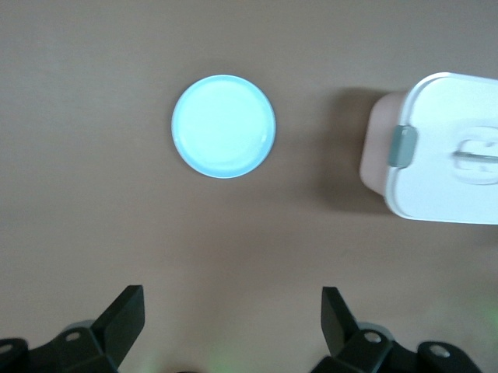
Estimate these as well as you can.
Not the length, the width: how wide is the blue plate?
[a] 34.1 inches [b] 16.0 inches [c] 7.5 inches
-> c
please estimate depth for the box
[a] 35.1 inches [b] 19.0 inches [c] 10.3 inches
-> b
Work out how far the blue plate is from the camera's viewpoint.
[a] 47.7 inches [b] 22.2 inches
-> b
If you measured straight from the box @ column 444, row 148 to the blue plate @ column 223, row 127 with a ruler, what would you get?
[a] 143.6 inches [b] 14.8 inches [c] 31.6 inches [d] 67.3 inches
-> b
